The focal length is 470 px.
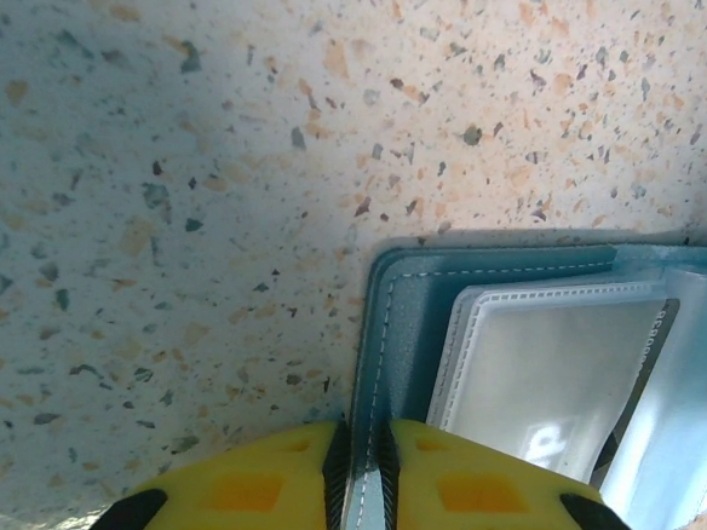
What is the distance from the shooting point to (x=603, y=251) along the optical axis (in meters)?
0.101

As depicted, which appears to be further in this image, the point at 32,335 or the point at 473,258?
the point at 473,258

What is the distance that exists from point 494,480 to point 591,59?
0.074m

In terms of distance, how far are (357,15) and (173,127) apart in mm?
29

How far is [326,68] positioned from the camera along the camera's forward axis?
66mm

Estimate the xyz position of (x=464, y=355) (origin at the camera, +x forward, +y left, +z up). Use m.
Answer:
(0.086, -0.020, -0.017)

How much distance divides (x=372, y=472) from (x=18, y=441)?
0.061 meters

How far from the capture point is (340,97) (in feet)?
0.223

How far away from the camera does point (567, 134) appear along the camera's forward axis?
8.9 centimetres

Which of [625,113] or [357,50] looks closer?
[357,50]

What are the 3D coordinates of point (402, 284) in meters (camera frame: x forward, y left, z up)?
(0.082, -0.009, -0.003)

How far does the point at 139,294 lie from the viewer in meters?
0.066

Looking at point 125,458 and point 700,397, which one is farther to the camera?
point 700,397

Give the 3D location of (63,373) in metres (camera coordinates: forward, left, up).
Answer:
(0.065, 0.040, -0.015)

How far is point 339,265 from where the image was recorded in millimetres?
78

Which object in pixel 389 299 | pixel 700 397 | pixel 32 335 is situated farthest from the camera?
pixel 700 397

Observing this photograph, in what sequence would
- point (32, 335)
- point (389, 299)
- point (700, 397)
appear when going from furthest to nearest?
point (700, 397)
point (389, 299)
point (32, 335)

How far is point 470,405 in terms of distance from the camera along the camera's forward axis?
3.61 inches

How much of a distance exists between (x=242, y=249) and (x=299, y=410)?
0.033 m

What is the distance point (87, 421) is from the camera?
6.9 cm

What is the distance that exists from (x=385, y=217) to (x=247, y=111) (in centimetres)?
2.8

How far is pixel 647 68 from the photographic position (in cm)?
9.1
